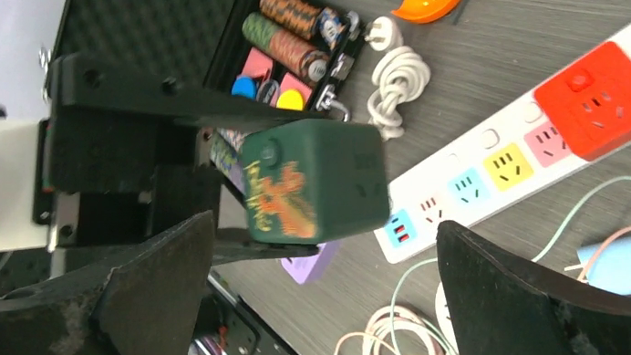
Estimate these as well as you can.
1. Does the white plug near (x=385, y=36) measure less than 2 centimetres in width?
No
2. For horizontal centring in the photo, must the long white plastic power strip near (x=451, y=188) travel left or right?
Left
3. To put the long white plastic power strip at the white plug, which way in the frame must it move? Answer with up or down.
Up
